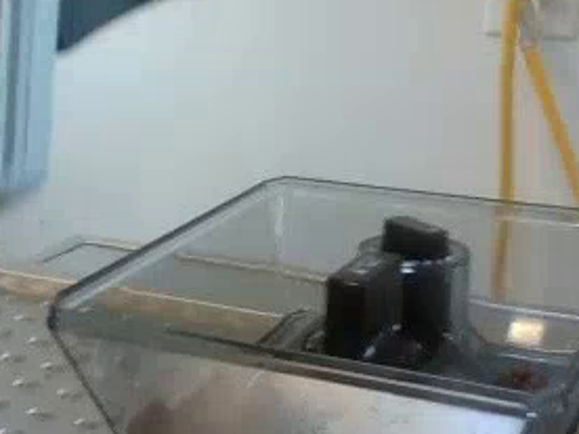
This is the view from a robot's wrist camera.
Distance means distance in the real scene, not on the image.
measured distance point (265,24) to point (527,28): 0.250 m.
measured distance point (454,372) to point (380,418): 0.082 m.
measured distance point (330,349) to point (108,72): 1.008 m.
point (527,28) depth (from camera): 1.169 m.
estimated depth of point (108,72): 1.335 m.
proximity winner point (265,24) vs point (380,418): Point (380,418).
lens-to-point (330,349) distance: 0.366 m.
